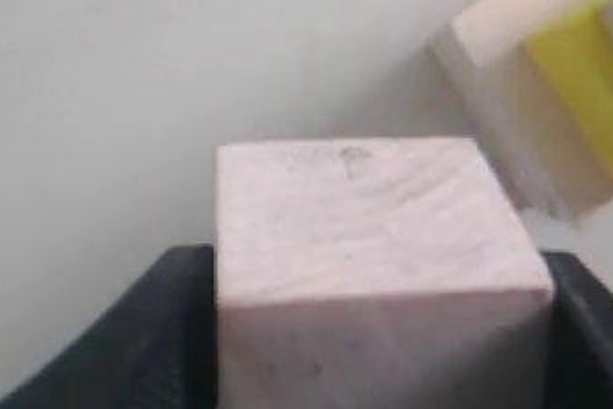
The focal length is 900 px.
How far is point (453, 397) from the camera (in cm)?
8.1
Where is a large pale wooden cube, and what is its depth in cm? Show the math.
Pixel: (383, 280)
Endpoints: (220, 350), (544, 346)
Size in the image = √((544 − 220)² + (350 − 346)²) = 324 px
Real size ≈ 3.6 cm
Depth = focal length × real size / size in the image = 900 × 3.6 / 324 = 10.0 cm
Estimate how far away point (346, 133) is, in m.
0.371
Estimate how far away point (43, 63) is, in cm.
36.8
